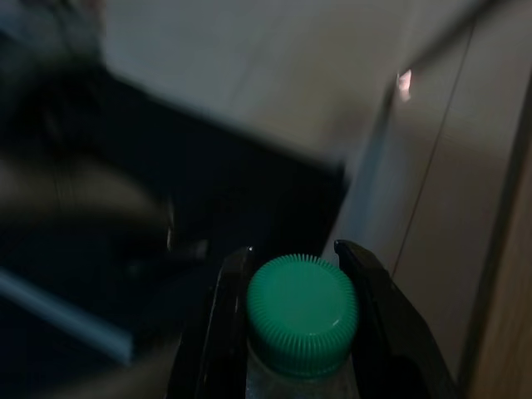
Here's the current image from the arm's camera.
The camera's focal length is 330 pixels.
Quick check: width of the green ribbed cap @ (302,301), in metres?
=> 0.026
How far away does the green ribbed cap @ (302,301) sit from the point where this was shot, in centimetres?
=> 7.9
